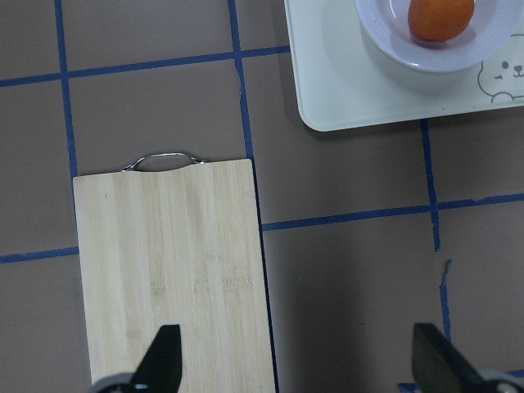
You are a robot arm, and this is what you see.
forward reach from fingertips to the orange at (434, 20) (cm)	32.1
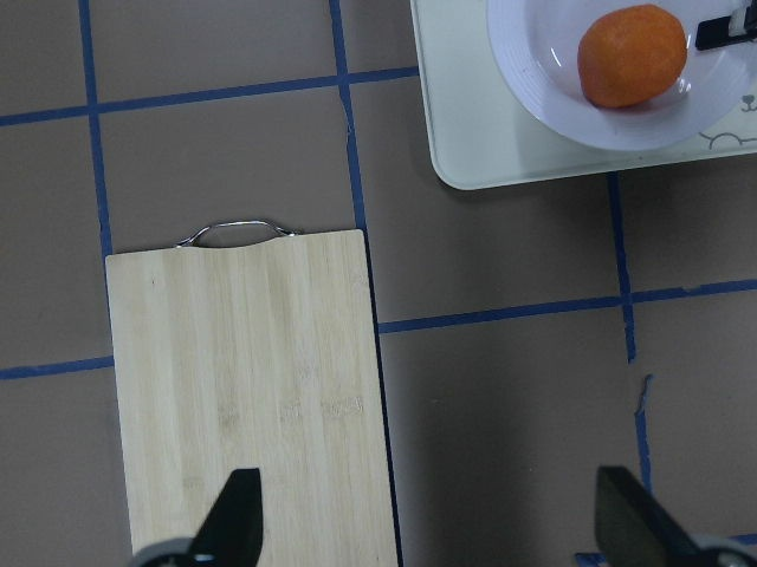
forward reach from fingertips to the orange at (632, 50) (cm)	26.3
